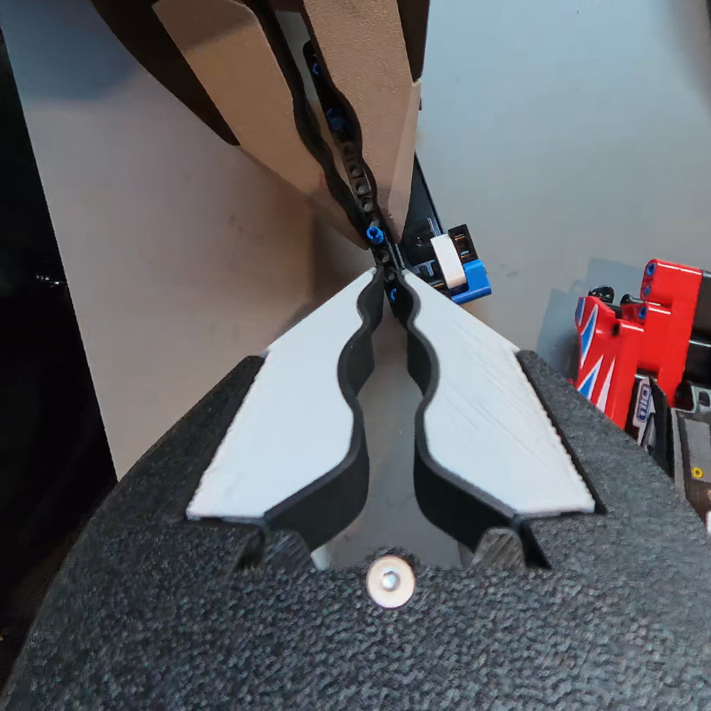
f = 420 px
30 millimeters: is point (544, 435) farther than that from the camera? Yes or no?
yes
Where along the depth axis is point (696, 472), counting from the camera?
That's 120 millimeters.
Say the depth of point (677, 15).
It's 166 millimeters away.
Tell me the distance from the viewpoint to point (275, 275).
Around 194 millimeters.
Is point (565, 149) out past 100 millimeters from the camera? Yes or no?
yes
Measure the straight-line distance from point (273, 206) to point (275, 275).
Straight line: 32 millimeters.
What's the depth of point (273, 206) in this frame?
Its depth is about 192 millimeters.
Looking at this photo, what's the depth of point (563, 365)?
Maybe 183 millimeters.
